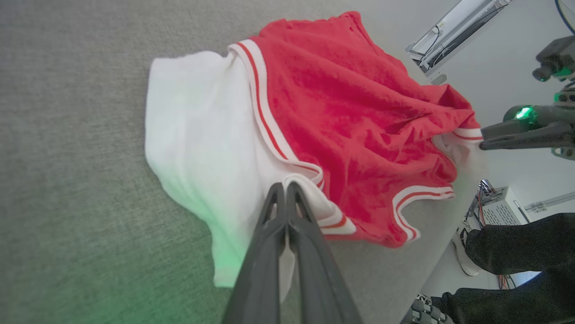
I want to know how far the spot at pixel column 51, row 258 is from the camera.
8.3 centimeters

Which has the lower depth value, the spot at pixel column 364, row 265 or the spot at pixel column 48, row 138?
the spot at pixel column 48, row 138

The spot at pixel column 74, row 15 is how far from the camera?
14.0 centimeters

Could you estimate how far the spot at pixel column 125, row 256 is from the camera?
9.6 centimeters

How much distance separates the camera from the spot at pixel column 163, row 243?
10.6 centimeters

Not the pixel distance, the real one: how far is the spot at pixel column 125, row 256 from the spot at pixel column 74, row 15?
16.2 centimeters

